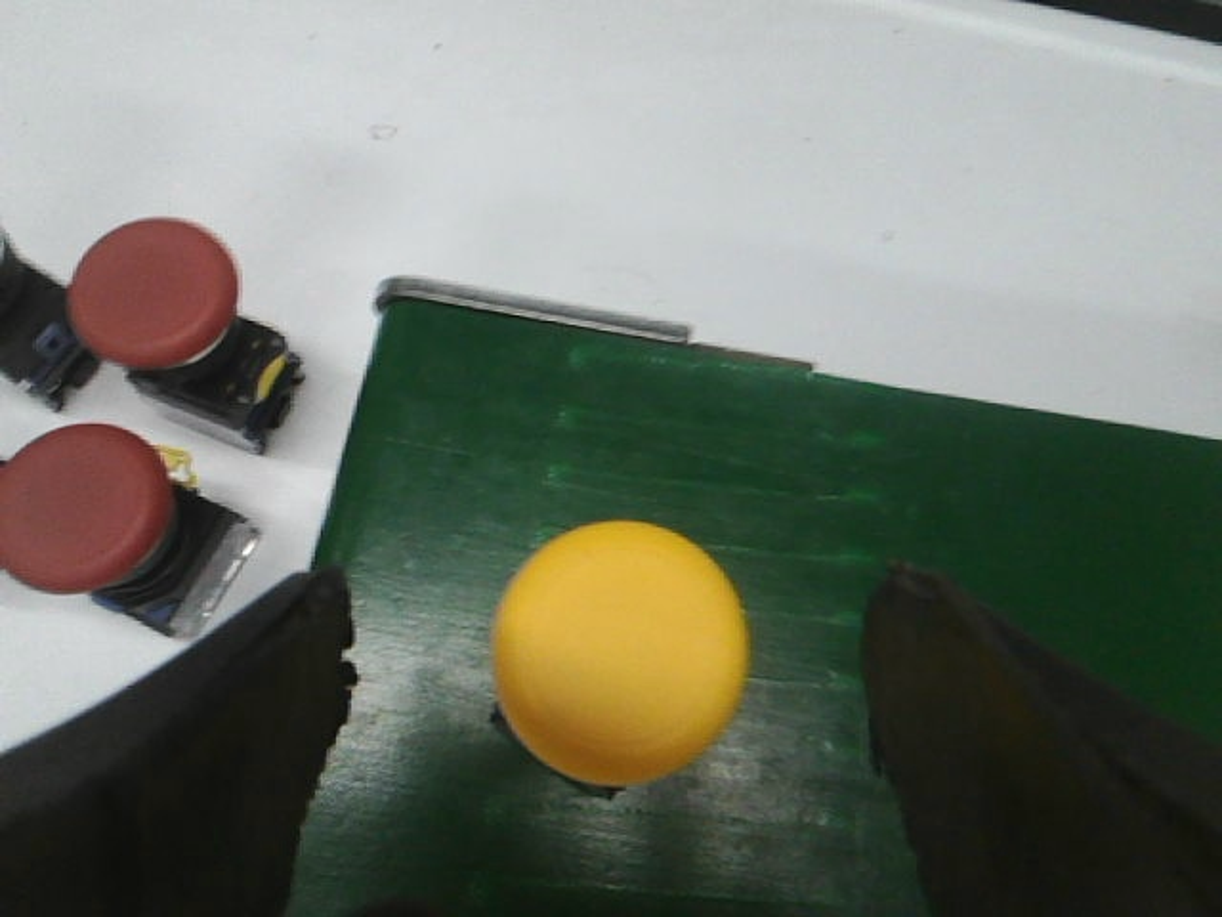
From this vantage point, how far off is the yellow button at x=621, y=650 in cm?
=> Approximately 14.0 cm
Width of the yellow button at x=621, y=650 please. Use cm.
=> Approximately 3.9 cm
How far into the scene is the red button at x=155, y=285, counting from the camera in cm?
=> Approximately 22.2 cm
